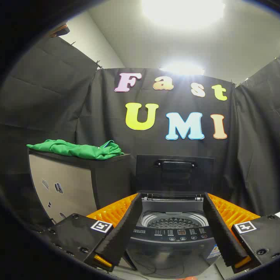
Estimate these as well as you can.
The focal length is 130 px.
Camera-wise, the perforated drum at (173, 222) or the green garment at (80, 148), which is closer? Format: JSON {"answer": "green garment"}
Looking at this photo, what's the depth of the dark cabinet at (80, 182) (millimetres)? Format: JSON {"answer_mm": 335}
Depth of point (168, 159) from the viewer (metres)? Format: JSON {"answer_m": 0.533}
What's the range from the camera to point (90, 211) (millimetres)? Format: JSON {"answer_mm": 325}
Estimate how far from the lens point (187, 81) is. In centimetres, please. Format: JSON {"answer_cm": 123.5}
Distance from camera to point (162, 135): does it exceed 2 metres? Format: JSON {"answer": false}
